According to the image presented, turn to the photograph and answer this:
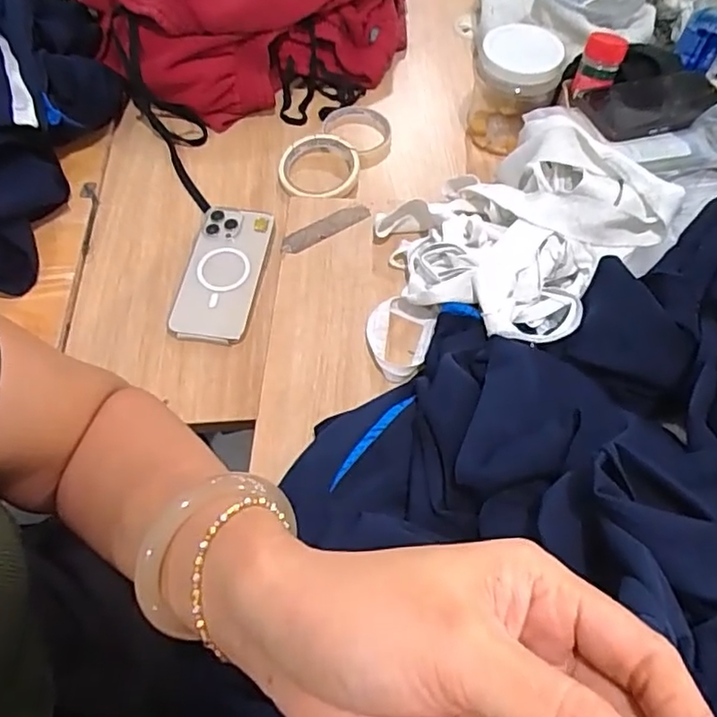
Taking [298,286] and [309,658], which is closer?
[309,658]

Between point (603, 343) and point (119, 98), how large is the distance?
65.5 cm

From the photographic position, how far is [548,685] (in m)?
0.161

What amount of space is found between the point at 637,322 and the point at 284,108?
20.09 inches

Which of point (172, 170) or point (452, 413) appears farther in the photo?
point (172, 170)

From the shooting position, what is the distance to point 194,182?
0.689m

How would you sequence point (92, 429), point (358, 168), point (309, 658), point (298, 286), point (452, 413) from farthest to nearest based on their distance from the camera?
point (358, 168) > point (298, 286) > point (452, 413) > point (92, 429) > point (309, 658)

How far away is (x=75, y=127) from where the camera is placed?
26.06 inches

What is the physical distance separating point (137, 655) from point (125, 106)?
2.032ft

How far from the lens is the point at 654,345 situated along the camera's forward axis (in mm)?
455

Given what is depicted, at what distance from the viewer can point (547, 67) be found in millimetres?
617

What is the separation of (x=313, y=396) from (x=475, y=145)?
0.411 meters

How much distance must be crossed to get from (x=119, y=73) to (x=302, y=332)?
43.6 centimetres

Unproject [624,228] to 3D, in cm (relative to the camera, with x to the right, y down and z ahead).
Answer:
(24.3, -12.0, 53.5)

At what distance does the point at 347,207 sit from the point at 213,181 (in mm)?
176

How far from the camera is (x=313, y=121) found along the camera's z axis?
0.763 meters

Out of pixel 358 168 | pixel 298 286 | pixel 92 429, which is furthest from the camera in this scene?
pixel 358 168

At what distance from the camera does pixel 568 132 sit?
1.812 feet

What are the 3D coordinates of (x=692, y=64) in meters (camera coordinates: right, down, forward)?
(0.398, -0.350, 0.673)

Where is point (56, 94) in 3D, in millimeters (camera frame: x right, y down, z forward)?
(-326, -287, 632)

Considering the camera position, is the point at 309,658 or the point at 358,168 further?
the point at 358,168

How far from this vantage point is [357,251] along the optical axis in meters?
0.601

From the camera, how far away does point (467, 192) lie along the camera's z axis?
1.974ft
